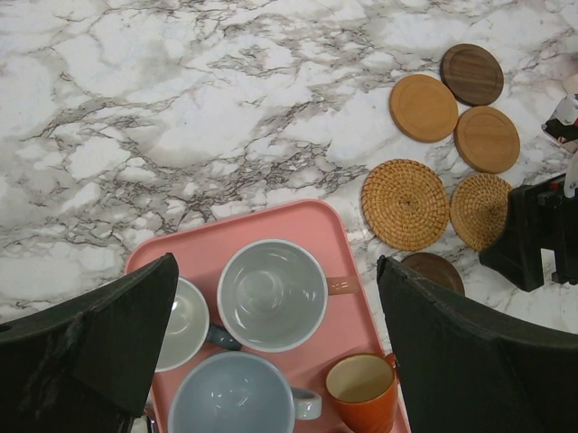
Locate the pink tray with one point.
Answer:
(235, 243)

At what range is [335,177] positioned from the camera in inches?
15.68

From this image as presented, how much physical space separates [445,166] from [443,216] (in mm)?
64

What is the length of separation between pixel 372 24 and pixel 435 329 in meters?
0.46

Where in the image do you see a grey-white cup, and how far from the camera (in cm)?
(184, 325), 29.9 cm

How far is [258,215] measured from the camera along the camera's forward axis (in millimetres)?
365

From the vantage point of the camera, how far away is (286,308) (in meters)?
0.30

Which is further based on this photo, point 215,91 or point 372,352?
point 215,91

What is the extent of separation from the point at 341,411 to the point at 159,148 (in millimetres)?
308

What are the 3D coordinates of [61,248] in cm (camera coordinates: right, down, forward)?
(-21.8, 2.6, 33.3)

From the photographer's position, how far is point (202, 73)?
1.297 feet

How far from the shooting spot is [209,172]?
37.4 cm

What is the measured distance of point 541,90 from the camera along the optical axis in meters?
0.48

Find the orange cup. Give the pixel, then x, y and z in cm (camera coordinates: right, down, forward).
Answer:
(361, 389), at (6.4, 15.4, 32.1)

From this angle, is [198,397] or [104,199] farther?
[104,199]

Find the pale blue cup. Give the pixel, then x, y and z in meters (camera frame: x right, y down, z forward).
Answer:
(230, 397), at (-0.051, 0.149, 0.296)

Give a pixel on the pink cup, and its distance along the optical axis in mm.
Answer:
(275, 295), 317 mm

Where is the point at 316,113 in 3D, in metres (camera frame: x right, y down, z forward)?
(0.029, -0.125, 0.410)

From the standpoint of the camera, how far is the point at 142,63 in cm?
38.5

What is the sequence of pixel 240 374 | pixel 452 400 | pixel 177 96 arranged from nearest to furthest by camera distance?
1. pixel 452 400
2. pixel 240 374
3. pixel 177 96

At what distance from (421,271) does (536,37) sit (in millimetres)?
396

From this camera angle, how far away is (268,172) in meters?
0.39
